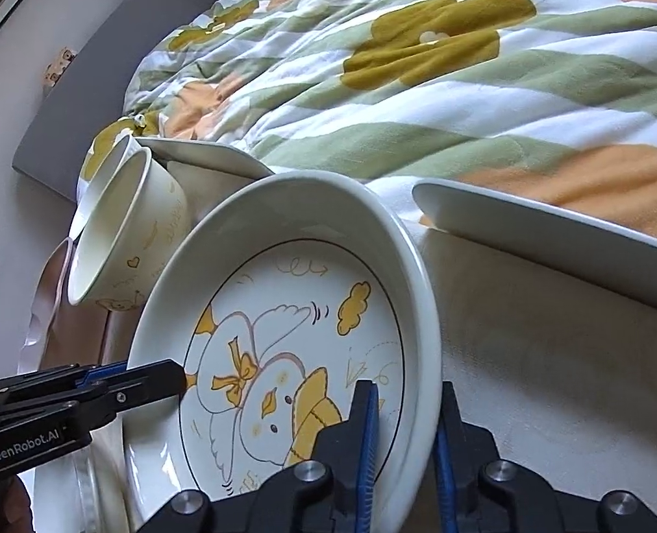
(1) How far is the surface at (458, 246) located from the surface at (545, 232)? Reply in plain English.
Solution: The distance of the surface at (458, 246) from the surface at (545, 232) is about 36 mm.
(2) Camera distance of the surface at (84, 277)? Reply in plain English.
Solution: The surface at (84, 277) appears at a camera distance of 259 mm.
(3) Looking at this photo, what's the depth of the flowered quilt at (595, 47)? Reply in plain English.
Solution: The camera's distance to the flowered quilt at (595, 47) comes out to 320 mm.
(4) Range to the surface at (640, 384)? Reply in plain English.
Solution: The camera is separated from the surface at (640, 384) by 78 mm.
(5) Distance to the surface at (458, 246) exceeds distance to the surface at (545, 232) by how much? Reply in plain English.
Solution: From the viewpoint, the surface at (458, 246) is farther than the surface at (545, 232) by approximately 34 mm.
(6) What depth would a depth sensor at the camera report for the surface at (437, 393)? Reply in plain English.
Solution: The camera is separated from the surface at (437, 393) by 92 mm.
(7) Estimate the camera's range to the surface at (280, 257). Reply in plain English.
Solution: The surface at (280, 257) sits 184 mm from the camera.
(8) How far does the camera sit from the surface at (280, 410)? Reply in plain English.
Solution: Measured from the camera, the surface at (280, 410) is 151 mm away.
